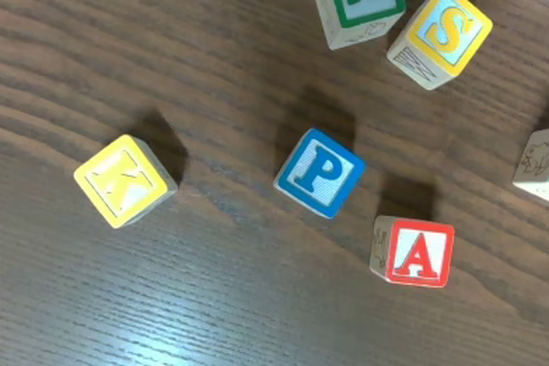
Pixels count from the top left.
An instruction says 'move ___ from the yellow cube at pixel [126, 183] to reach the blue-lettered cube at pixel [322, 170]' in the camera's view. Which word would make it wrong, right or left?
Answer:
left
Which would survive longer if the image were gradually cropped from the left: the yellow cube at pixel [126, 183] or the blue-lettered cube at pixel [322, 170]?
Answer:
the blue-lettered cube
